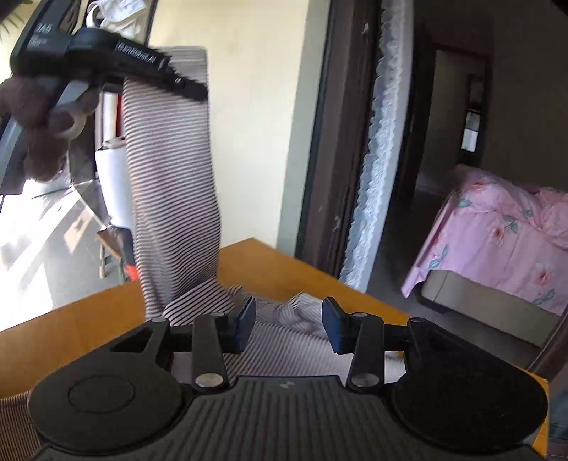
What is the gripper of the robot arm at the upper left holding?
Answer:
It is holding up part of a striped grey cloth.
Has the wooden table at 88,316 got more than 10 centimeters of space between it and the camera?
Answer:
Yes
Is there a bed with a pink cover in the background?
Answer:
Yes, on the right.
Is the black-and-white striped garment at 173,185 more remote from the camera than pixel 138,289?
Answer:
No
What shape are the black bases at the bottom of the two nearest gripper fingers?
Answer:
They are rounded, like discs.
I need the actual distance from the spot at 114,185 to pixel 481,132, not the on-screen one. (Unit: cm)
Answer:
312.5 centimeters
